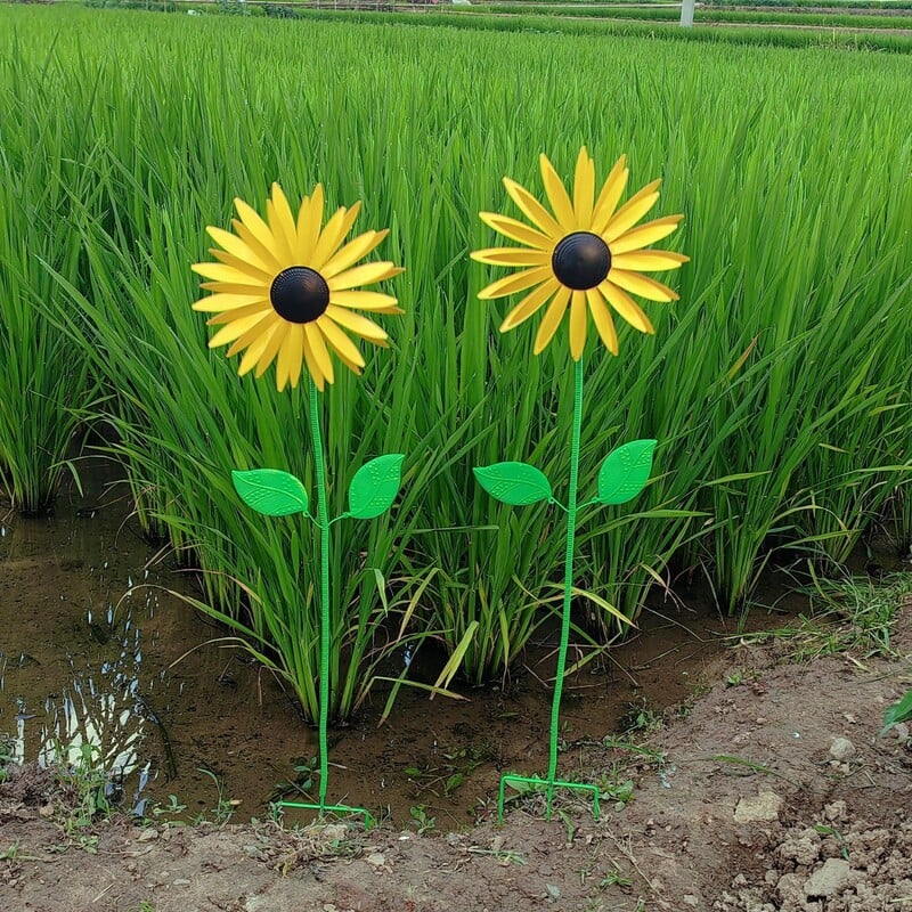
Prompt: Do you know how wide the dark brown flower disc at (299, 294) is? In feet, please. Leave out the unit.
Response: 0.2

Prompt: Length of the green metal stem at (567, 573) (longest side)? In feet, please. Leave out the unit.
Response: 1.9

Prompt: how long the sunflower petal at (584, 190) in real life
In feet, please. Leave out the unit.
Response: 0.3

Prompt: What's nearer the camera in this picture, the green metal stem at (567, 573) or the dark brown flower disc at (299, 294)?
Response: dark brown flower disc

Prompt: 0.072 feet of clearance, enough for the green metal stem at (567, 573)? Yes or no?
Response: yes

